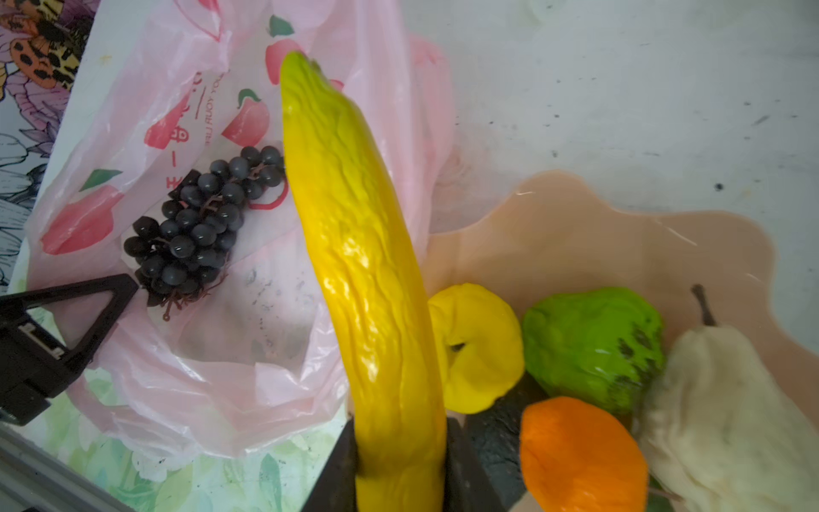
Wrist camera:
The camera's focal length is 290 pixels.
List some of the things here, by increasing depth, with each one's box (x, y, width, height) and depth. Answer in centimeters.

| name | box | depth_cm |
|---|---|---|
| yellow fruit | [281, 53, 165, 459] | 6.7 |
| orange fruit | [520, 397, 128, 115] | 12.4 |
| yellow fruit | [429, 283, 96, 131] | 15.0 |
| dark green avocado | [465, 372, 83, 138] | 17.0 |
| black grape bunch | [124, 146, 162, 175] | 25.3 |

